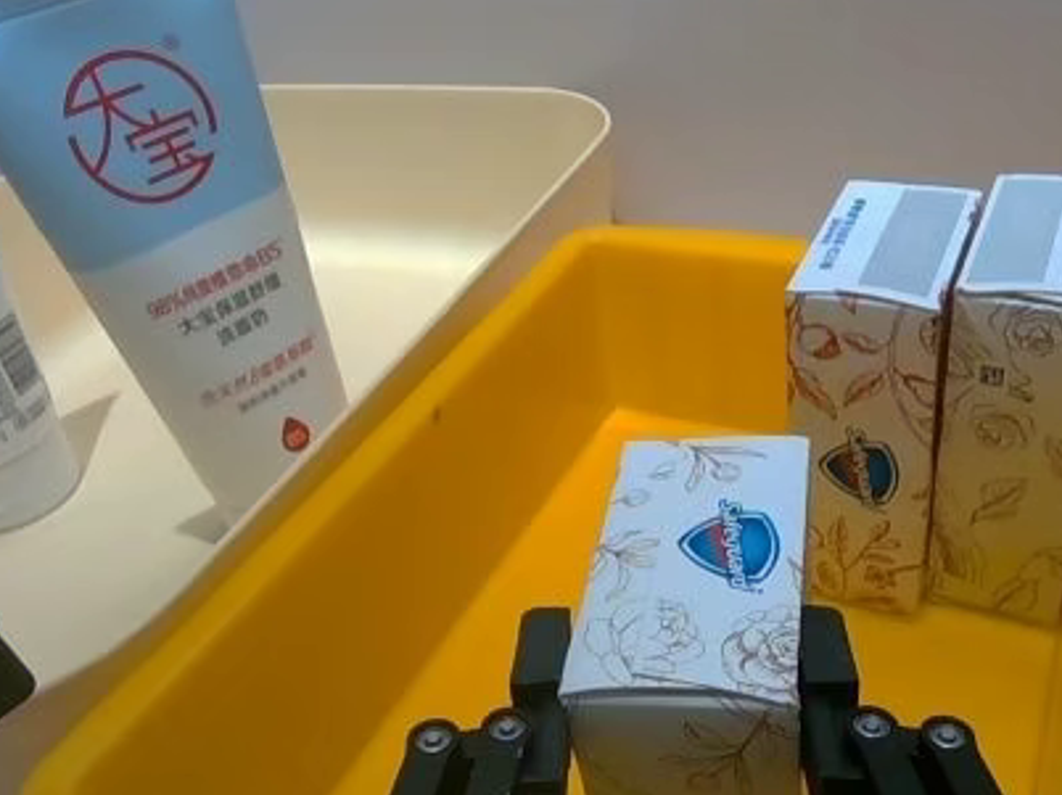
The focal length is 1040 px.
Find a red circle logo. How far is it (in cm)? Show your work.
Position in the image: (143, 122)
Edges: (140, 51), (140, 202)
Apparent size = 202 − 51 = 151 px
True size ≈ 3.8 cm
Distance = focal length × true size ÷ apparent size = 1040 × 3.8 ÷ 151 = 26.2 cm
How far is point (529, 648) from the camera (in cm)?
16.6
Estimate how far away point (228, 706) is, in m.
0.217
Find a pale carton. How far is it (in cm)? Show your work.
Position in the image: (682, 651)
Edges: (572, 646), (797, 649)
Apparent size = √((797 − 572)² + (649 − 646)²) = 225 px
True size ≈ 3.4 cm
Distance = focal length × true size ÷ apparent size = 1040 × 3.4 ÷ 225 = 15.7 cm
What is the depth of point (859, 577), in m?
0.280
